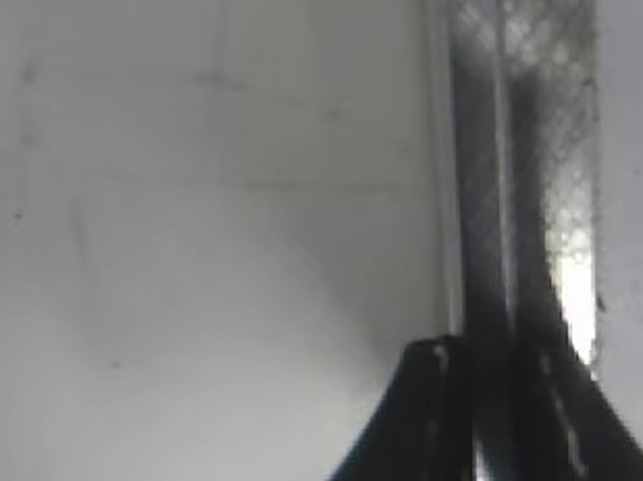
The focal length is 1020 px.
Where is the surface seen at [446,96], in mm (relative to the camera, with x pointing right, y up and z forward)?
(13, 14, 102)

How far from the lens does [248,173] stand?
0.352ft

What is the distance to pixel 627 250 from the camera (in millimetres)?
108

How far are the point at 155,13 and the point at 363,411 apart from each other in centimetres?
4.9

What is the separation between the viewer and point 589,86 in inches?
3.96

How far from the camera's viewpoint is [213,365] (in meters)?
0.116

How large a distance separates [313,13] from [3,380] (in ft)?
0.175

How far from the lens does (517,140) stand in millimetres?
102

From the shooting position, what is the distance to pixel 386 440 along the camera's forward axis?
3.83 inches

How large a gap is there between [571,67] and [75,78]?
0.050m

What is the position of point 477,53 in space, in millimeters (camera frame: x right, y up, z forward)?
(15, 19, 99)

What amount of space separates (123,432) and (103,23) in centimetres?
4.6

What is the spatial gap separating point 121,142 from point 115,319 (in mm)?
20

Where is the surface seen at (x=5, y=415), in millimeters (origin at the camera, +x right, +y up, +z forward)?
(-34, -19, 122)

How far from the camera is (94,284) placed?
0.370ft

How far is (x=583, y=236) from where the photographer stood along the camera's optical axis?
0.107 meters

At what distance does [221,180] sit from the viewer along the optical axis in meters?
0.108

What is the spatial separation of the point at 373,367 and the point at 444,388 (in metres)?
0.011
